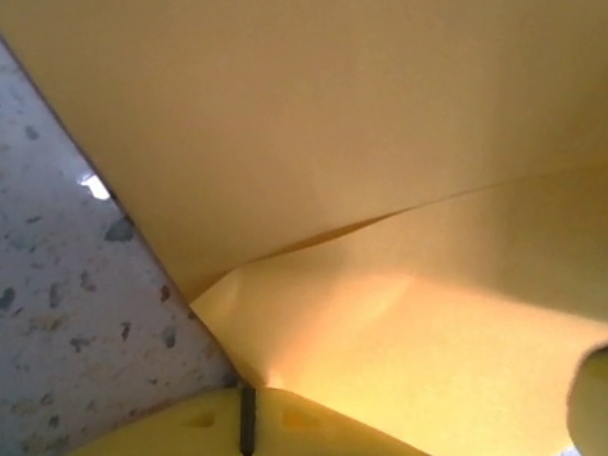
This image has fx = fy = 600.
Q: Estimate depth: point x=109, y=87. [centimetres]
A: Its depth is about 6cm.
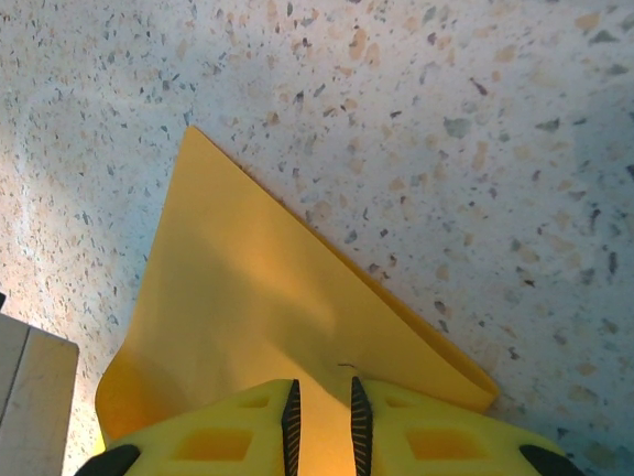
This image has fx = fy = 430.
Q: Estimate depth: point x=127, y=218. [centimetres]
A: Its depth is about 14cm.
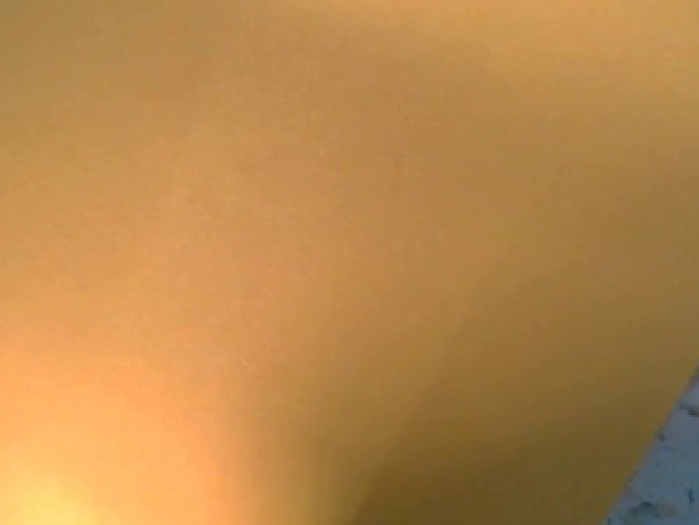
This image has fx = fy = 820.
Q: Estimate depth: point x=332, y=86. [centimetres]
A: Its depth is about 9cm.
